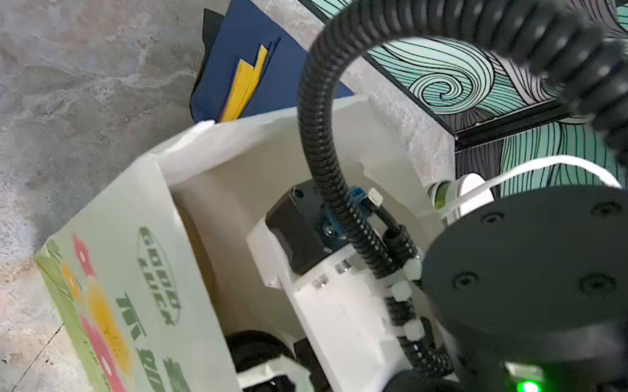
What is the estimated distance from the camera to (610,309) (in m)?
0.083

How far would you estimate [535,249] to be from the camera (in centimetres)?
10.4

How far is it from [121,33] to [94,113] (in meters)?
0.086

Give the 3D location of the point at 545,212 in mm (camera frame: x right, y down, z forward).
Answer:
(63, 4, 114)

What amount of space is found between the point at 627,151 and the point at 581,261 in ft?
0.132

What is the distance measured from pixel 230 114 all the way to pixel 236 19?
87 mm

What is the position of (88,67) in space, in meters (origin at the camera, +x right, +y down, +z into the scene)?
(-0.206, -0.110, 0.368)

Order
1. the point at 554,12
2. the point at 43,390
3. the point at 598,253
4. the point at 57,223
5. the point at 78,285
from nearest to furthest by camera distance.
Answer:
the point at 554,12
the point at 598,253
the point at 78,285
the point at 43,390
the point at 57,223

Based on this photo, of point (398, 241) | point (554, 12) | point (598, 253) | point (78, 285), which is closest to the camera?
point (554, 12)

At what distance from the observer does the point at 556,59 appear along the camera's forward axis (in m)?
0.064

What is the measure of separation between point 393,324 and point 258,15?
0.347 m

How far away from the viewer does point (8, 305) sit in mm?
295

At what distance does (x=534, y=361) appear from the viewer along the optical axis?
89 mm

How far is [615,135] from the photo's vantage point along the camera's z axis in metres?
0.064

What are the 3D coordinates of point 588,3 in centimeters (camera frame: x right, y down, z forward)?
(40.5, -26.7, 61.9)

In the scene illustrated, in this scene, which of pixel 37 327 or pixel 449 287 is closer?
pixel 449 287

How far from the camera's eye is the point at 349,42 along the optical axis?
0.269 feet

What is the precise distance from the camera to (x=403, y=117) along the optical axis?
0.753 meters

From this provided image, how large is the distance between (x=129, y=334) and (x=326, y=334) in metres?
0.096

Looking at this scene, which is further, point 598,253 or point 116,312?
point 116,312

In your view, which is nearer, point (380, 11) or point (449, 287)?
point (380, 11)

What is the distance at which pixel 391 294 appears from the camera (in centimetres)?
16.6

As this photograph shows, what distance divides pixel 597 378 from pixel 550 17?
0.068 metres
